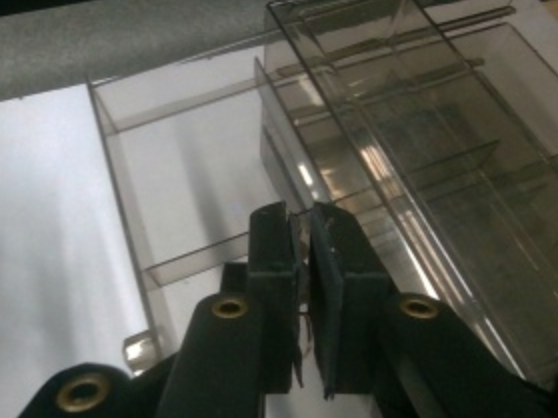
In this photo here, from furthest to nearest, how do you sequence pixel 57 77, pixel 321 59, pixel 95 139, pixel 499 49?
pixel 57 77
pixel 95 139
pixel 499 49
pixel 321 59

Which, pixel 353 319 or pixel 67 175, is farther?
pixel 67 175

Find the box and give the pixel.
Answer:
[473, 179]

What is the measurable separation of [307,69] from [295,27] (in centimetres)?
2.0

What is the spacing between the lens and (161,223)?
0.774ft

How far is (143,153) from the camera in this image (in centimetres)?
25.7

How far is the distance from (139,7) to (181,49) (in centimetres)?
20.3

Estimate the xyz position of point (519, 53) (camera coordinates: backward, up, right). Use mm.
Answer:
(-221, 77, 118)

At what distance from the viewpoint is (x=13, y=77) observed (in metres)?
1.029

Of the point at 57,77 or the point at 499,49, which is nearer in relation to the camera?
the point at 499,49

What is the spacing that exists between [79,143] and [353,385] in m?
0.234

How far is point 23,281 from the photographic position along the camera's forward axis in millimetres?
216

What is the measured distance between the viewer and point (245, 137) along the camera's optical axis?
266 millimetres

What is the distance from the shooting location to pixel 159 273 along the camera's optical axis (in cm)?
13.6

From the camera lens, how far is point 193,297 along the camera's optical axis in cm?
21.7

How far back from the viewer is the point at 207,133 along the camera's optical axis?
10.48 inches

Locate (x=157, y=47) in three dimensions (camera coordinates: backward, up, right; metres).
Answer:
(-1.086, 0.408, -0.308)

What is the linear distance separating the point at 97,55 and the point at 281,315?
1.159 meters
